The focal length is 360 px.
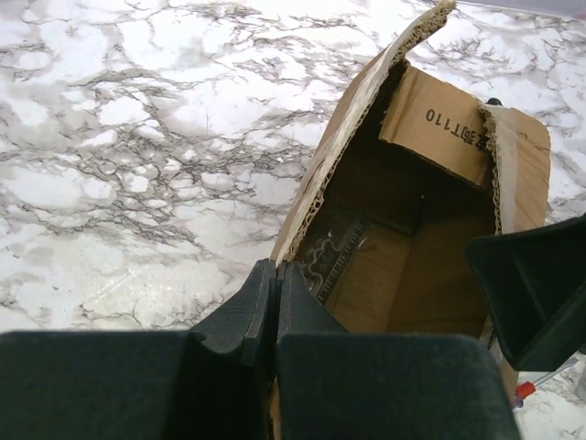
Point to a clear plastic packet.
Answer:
(336, 248)

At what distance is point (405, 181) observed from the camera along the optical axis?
359 mm

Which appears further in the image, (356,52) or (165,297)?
(356,52)

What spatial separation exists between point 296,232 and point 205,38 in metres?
0.439

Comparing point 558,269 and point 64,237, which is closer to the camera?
point 558,269

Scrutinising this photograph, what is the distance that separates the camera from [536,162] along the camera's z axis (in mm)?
258

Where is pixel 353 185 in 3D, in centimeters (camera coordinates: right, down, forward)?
(5.9, -4.0, 36.7)

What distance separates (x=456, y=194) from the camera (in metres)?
0.323

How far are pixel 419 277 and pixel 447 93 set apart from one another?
15.7 cm

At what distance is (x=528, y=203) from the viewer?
0.798 ft

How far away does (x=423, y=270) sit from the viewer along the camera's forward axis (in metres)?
0.325

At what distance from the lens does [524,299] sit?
0.550ft

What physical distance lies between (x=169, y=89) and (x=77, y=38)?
0.136 m

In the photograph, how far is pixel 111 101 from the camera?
0.440 m

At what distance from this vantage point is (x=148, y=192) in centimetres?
41.7

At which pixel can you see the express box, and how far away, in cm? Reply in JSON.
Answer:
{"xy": [411, 265], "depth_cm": 34.5}

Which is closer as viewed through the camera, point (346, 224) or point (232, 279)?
point (346, 224)

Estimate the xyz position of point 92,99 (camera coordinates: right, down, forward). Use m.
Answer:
(-0.251, -0.153, 0.436)

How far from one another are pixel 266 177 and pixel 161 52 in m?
0.221
